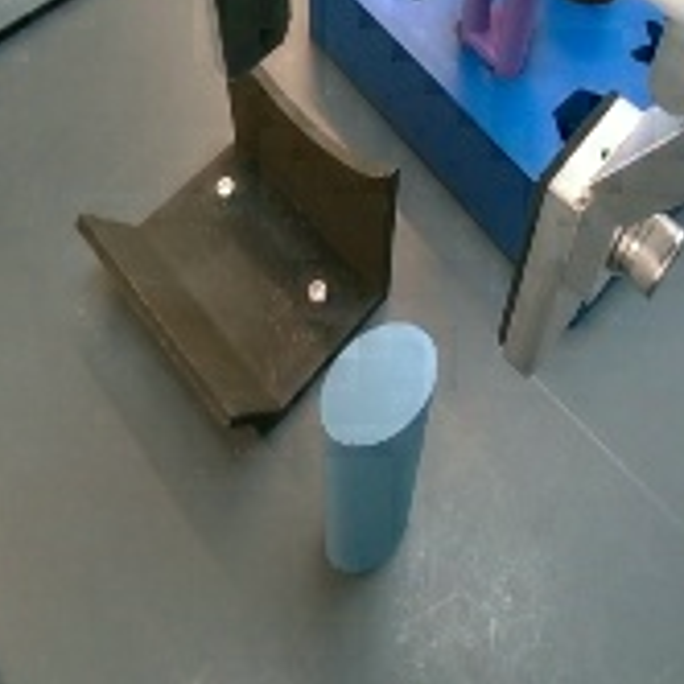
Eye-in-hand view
What's the distance between the point at (133, 319) and the point at (150, 43), in mm?
Answer:
Approx. 166 mm.
How far is the point at (463, 385) located from the point at (648, 459), in mm?
Answer:
Approx. 91 mm.
What's the depth to the point at (306, 133), in mm?
Answer:
Approx. 313 mm.
What's the depth of the point at (455, 117) in this frame, in mm?
Answer:
Approx. 338 mm.
depth from camera for the point at (133, 319)
Answer in mm.
Answer:
Approx. 338 mm.
how far behind the point at (648, 459), depth-wise, is the point at (150, 43), in mm?
Answer:
Approx. 116 mm.
What's the spatial distance between the point at (306, 133) and the point at (455, 117), in mm?
Answer:
Approx. 83 mm.
